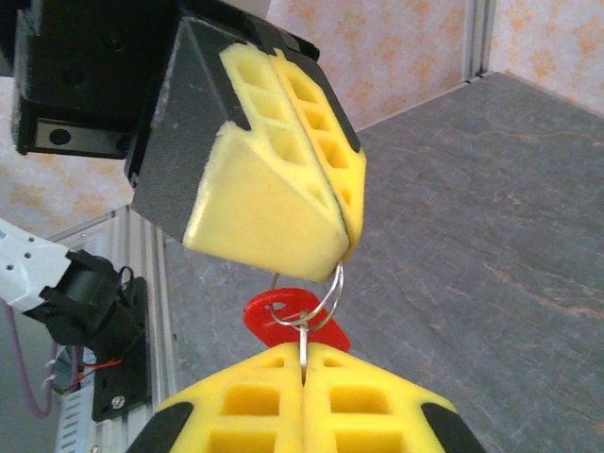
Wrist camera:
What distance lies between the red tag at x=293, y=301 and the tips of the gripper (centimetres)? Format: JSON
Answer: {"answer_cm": 1.8}
